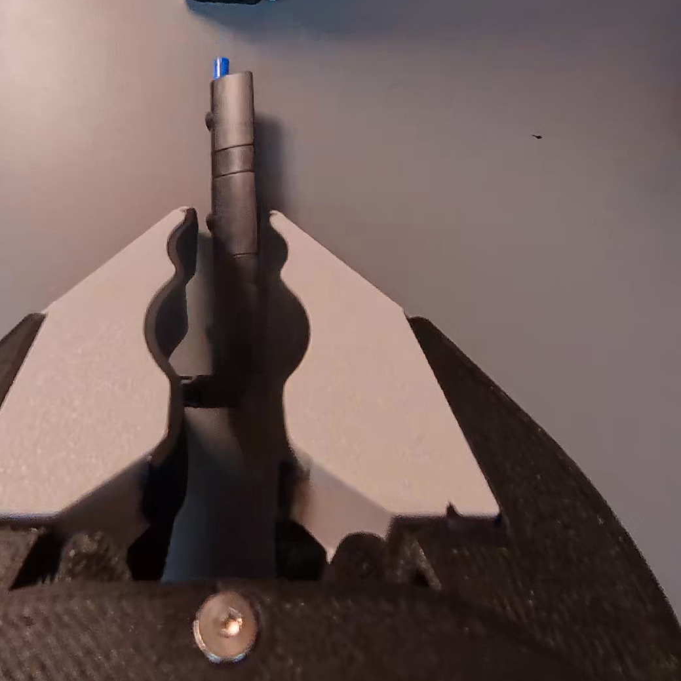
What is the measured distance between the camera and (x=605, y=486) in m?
0.158

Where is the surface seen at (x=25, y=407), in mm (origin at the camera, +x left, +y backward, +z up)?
(46, -71, -10)

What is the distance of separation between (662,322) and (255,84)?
0.133 meters

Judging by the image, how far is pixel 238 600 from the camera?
0.056 m

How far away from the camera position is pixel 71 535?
6.1cm

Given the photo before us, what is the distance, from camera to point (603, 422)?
0.525ft

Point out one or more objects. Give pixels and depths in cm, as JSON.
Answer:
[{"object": "grey table", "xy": [486, 58], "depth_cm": 16.7}, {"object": "dark rod-like assembly", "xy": [233, 160], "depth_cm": 13.8}, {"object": "blue pin", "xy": [219, 67], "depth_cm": 14.5}]

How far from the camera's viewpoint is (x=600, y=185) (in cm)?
16.7

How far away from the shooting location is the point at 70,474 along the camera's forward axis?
0.214 ft

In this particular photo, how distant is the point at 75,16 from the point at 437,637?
7.44 inches

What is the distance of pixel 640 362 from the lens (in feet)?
0.535

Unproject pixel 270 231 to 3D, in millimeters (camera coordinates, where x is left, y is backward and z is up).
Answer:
(18, -120, 26)

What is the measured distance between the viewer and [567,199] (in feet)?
0.542
